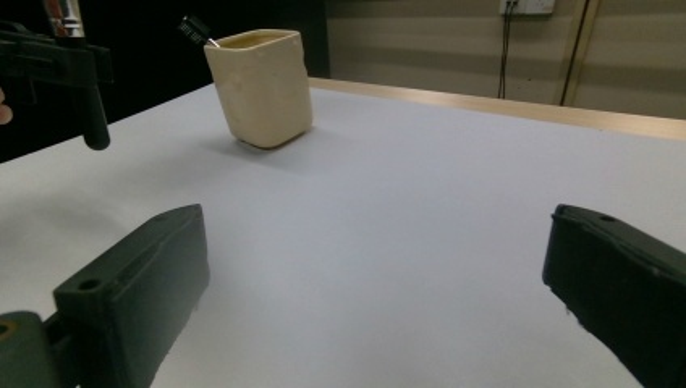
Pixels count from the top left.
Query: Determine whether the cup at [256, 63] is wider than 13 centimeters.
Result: no
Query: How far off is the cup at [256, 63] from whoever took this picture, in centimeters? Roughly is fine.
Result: 33 centimeters
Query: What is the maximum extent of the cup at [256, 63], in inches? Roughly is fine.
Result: 5 inches
